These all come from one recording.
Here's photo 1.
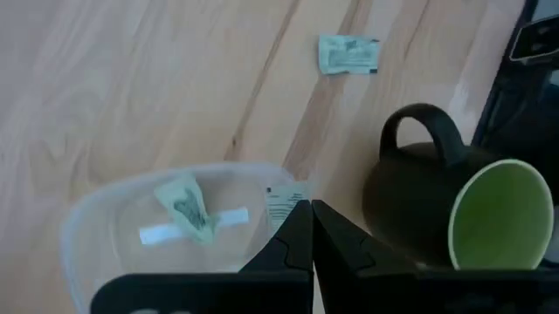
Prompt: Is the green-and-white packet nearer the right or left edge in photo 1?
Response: Left.

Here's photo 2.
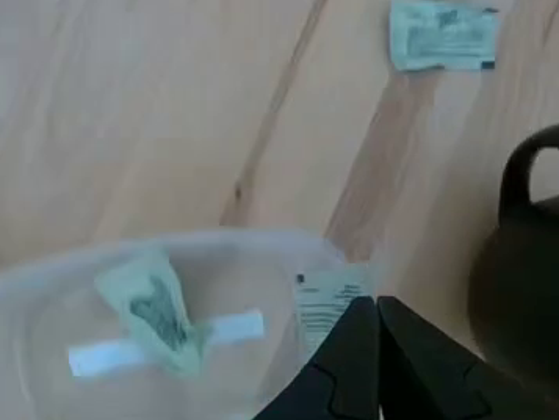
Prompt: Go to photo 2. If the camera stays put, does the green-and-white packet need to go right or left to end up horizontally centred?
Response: Right.

